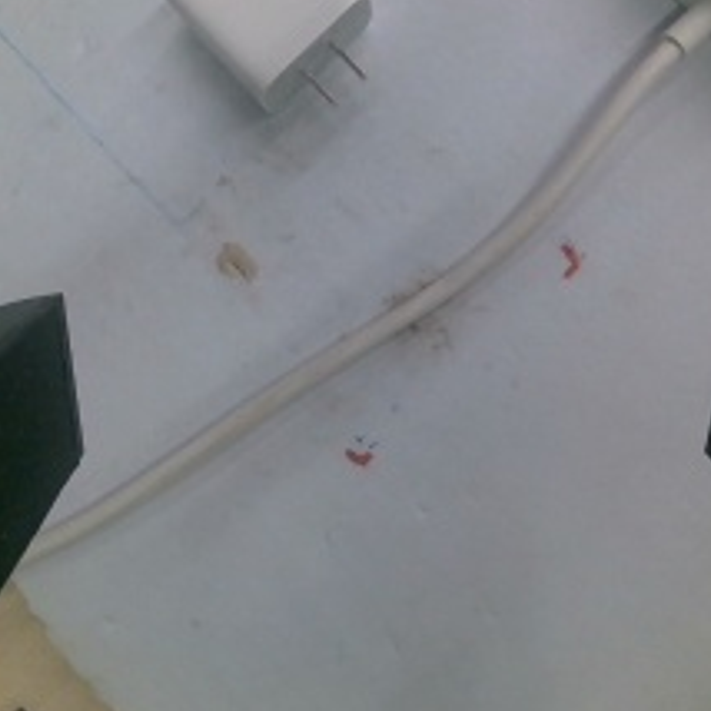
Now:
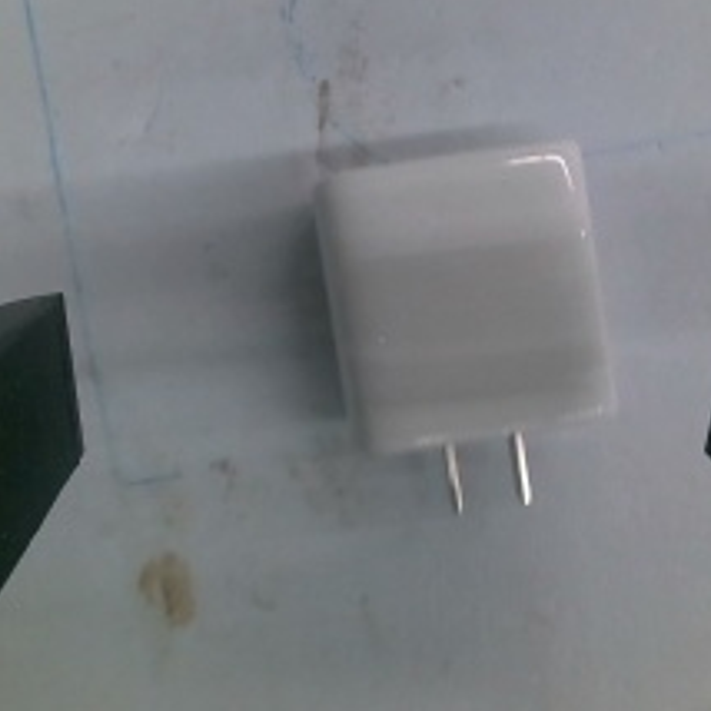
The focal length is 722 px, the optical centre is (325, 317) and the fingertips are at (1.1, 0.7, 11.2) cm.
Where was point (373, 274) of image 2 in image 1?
[218, 15]
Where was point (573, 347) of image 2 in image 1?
out of view
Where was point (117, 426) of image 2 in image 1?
[160, 197]
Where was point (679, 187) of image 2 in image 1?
out of view
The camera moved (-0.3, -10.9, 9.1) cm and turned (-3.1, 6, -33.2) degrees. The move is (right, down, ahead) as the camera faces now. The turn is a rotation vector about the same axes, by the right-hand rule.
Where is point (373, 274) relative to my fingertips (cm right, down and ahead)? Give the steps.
Match in image 1: (218, 15)
Lens distortion: small
With the camera's turn undone = (218, 15) rotated by (3.1, -6, 33.2) degrees = (342, -64)
Shift in y = -64 - 274 = -338 px
Pixels from centre = -64 - 317 = -381 px
Depth = (focal length * move down - pixels from centre * move ahead) / shift = (722 * (-10.9) - (-381) * 9.1) / (-338) = (-7869.8 - (-3467.1)) / (-338) = -4402.7 / (-338) = 13.0 cm
Right of the camera = (x - centre x) * depth / focal length = (373 - 325) * 13.0 / 722 = 0.9 cm
Down from the camera = (y - centre y) * depth / focal length = (274 - 317) * 13.0 / 722 = -0.8 cm
From the fingertips = (right, down, depth) - fingertips = (0.9, -0.8, 13.0) - (1.1, 0.7, 11.2) = (-0.2, -1.5, 1.8) cm
If I closed now, would that point be between the fingertips? no
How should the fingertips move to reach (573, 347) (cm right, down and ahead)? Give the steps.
Match in image 1: out of view, so can't triangulate
Depth by eye ≈ 13.4 cm
Right of the camera = (x - centre x) * depth / focal length = (573 - 325) * 13.4 / 722 = 4.6 cm
Down from the camera = (y - centre y) * depth / focal length = (347 - 317) * 13.4 / 722 = 0.6 cm
From the fingertips = (right, down, depth) - fingertips = (4.6, 0.6, 13.4) - (1.1, 0.7, 11.2) = (3.5, -0.1, 2.2) cm
If I closed now, would that point be between the fingertips? no
